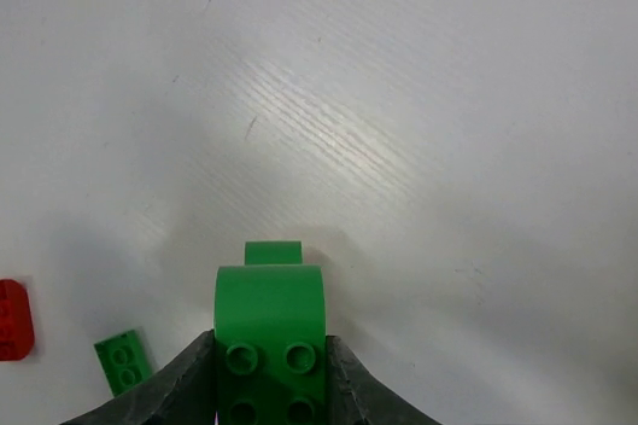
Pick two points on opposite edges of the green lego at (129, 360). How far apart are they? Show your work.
Actual span ~ 3.4 cm
Edge pixels: (104, 370), (145, 354)
Apparent span = sqrt((145 - 104)**2 + (370 - 354)**2) = 44 px
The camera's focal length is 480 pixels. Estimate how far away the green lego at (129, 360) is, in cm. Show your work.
Depth = focal length * actual span / apparent span = 480 * 3.4 / 44 = 37.1 cm
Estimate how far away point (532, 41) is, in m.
0.262
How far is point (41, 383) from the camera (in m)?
0.378
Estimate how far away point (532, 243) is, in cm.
27.5
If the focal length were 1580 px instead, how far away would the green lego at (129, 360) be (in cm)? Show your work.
Depth = focal length * actual span / apparent span = 1580 * 3.4 / 44 = 122.1 cm
